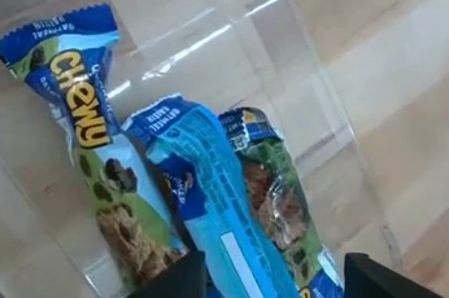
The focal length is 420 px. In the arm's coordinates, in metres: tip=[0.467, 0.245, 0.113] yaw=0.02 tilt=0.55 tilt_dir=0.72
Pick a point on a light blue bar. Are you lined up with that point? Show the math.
Light blue bar: at (232, 264)
Going straight down, the gripper lands at: (199, 246)
Offset right in the picture ≈ 0.013 m
Offset up in the picture ≈ -0.007 m
Picture right, in the arm's axes = (cos(yaw), sin(yaw)) = (cos(0.02), sin(0.02)) = (1.000, 0.020)
Picture up, in the arm's axes = (-sin(yaw), cos(yaw)) = (-0.020, 1.000)
Move = offset right × picture right + offset up × picture up = 0.013 × (1.000, 0.020) + (-0.007) × (-0.020, 1.000) = (0.013, -0.007) m
Target = tip + move = (0.467, 0.245) + (0.013, -0.007) = (0.480, 0.238) m
Distance to move = √(0.013² + (-0.007)²) = 0.015 m
Lined up (within 0.02 m)? 0.015 < 0.02, so yes
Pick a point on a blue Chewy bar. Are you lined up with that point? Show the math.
Blue Chewy bar: at (88, 154)
Going straight down, the gripper lands at: (199, 246)
Offset right in the picture ≈ -0.040 m
Offset up in the picture ≈ 0.034 m
Picture right, in the arm's axes = (cos(yaw), sin(yaw)) = (cos(0.02), sin(0.02)) = (1.000, 0.020)
Picture up, in the arm's axes = (-sin(yaw), cos(yaw)) = (-0.020, 1.000)
Move = offset right × picture right + offset up × picture up = -0.040 × (1.000, 0.020) + 0.034 × (-0.020, 1.000) = (-0.041, 0.033) m
Target = tip + move = (0.467, 0.245) + (-0.041, 0.033) = (0.426, 0.278) m
Distance to move = √((-0.041)² + 0.033²) = 0.053 m
Lined up (within 0.02 m)? 0.053 ≥ 0.02, so no
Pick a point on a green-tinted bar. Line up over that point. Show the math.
Green-tinted bar: at (275, 206)
Going straight down, the gripper lands at: (199, 246)
Offset right in the picture ≈ 0.035 m
Offset up in the picture ≈ 0.015 m
Picture right, in the arm's axes = (cos(yaw), sin(yaw)) = (cos(0.02), sin(0.02)) = (1.000, 0.020)
Picture up, in the arm's axes = (-sin(yaw), cos(yaw)) = (-0.020, 1.000)
Move = offset right × picture right + offset up × picture up = 0.035 × (1.000, 0.020) + 0.015 × (-0.020, 1.000) = (0.035, 0.016) m
Target = tip + move = (0.467, 0.245) + (0.035, 0.016) = (0.502, 0.261) m
Distance to move = √(0.035² + 0.016²) = 0.038 m
Lined up before the move (within 0.02 m)? 0.038 ≥ 0.02, so no
